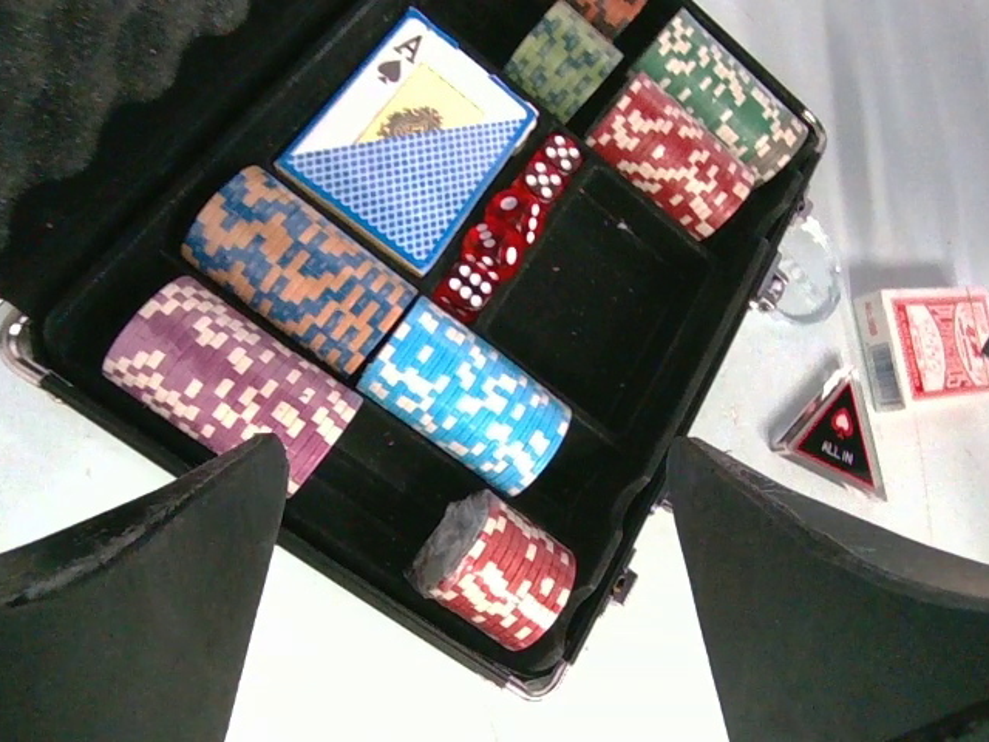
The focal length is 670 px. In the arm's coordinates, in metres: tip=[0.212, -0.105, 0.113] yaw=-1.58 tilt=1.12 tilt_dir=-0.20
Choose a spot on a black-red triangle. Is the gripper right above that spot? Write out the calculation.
Black-red triangle: pixel (835, 447)
Going straight down, the gripper lands at: (376, 473)
Error right in the image ≈ 0.233 m
Error up in the image ≈ 0.016 m
Image right, in the arm's axes = (cos(yaw), sin(yaw)) = (cos(-1.58), sin(-1.58)) = (-0.009, -1.000)
Image up, in the arm's axes = (-sin(yaw), cos(yaw)) = (1.000, -0.009)
Move = error right * image right + error up * image up = 0.233 * (-0.009, -1.000) + 0.016 * (1.000, -0.009) = (0.014, -0.233) m
Goal = tip + move = (0.212, -0.105) + (0.014, -0.233) = (0.226, -0.338) m
Length of the move = sqrt(0.014^2 + (-0.233)^2) = 0.233 m
Lined up (within 0.02 m)? 0.233 >= 0.02, so no
